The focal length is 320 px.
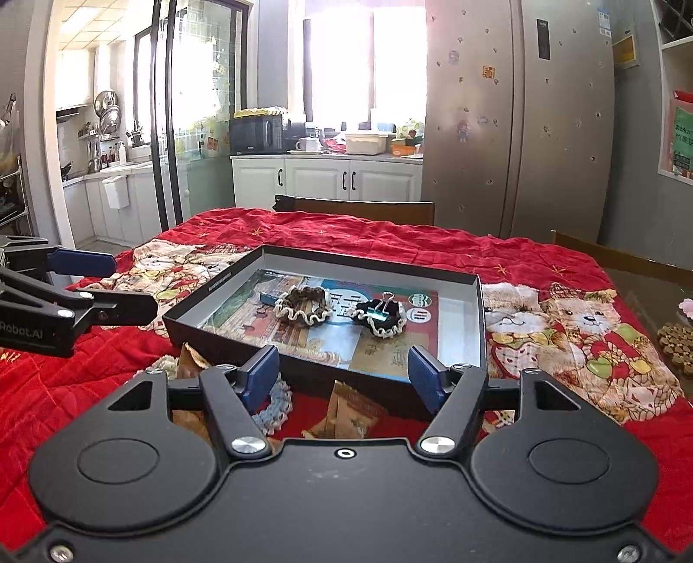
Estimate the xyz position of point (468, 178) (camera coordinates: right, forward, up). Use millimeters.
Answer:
(556, 1333, 420)

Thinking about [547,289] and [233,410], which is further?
[547,289]

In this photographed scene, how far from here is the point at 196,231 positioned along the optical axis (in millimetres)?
674

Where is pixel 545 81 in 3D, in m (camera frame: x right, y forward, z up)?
(0.872, 1.018, 0.831)

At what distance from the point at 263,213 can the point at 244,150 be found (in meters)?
1.641

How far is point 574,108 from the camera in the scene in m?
1.015

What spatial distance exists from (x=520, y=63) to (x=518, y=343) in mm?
1336

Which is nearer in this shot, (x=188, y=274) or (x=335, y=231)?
(x=188, y=274)

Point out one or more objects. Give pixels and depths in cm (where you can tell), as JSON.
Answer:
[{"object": "black scrunchie", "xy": [383, 320], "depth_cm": 34.6}, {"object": "shallow black box", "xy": [368, 264], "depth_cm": 44.2}, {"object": "brown scrunchie", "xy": [302, 305]}, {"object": "light blue scrunchie", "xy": [274, 405], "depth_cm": 24.5}, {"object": "brown packet", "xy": [351, 415], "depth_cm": 21.4}]

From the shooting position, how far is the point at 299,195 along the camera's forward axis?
6.748 ft

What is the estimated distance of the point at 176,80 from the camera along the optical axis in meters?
1.583

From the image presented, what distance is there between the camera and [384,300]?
15.81 inches

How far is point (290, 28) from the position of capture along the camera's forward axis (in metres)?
1.928

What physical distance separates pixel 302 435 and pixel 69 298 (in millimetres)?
192

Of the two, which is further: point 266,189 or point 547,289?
point 266,189

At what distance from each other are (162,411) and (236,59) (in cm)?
273.3

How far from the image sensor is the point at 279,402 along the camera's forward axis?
0.815 ft

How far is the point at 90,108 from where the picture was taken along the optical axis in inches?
102.37
